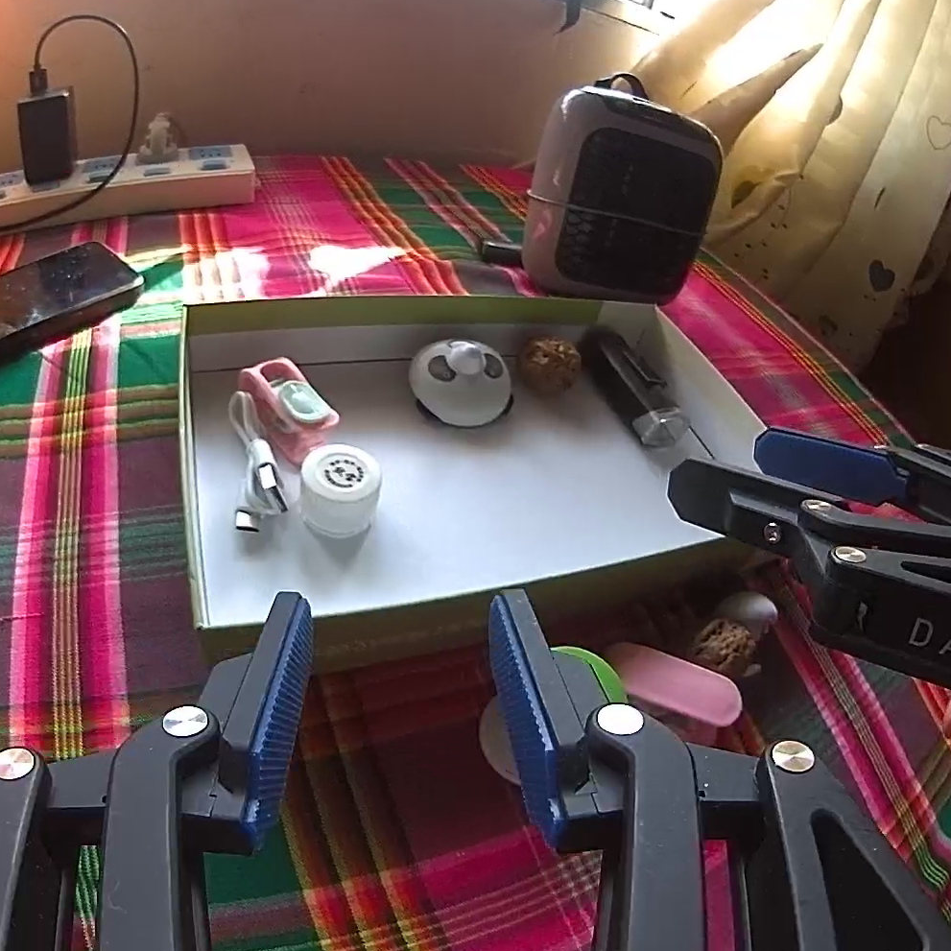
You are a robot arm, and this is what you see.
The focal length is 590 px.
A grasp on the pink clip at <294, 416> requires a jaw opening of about 2.4 cm.
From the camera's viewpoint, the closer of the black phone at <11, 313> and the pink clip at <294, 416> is the pink clip.
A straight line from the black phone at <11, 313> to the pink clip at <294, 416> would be 17.2 cm long.
